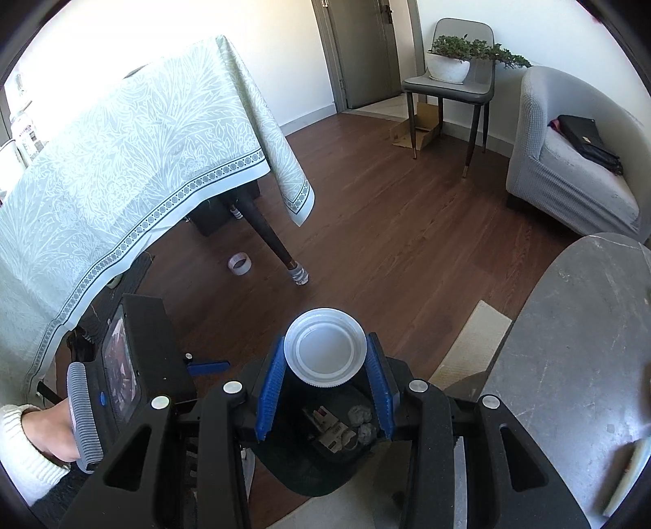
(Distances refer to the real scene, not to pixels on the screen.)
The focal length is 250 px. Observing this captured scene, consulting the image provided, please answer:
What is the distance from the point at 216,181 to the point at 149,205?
12.7 centimetres

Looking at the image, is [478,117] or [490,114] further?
[490,114]

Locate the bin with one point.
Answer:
(309, 460)

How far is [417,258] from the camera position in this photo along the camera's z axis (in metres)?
0.781

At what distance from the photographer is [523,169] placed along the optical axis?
2.039 feet

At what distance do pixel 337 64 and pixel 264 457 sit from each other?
7.780ft

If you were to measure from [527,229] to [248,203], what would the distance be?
3.342 feet

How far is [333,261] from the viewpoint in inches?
33.20

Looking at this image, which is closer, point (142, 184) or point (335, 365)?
point (335, 365)

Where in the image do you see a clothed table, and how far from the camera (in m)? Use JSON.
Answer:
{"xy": [122, 171], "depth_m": 0.269}

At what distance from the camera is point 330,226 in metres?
0.951

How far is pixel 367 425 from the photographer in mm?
483

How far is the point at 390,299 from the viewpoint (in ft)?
2.342

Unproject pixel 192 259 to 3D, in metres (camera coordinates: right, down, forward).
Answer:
(-0.592, -0.067, 1.007)

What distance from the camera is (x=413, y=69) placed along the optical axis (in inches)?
74.88

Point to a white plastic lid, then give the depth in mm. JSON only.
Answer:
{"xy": [324, 346], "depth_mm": 115}

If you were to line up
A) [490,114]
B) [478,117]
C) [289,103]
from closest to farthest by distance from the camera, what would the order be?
[478,117] < [490,114] < [289,103]

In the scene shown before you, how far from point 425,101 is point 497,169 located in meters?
0.676

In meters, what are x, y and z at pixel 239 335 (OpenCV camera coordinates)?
(-0.268, 0.192, 0.733)

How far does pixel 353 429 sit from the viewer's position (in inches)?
19.72
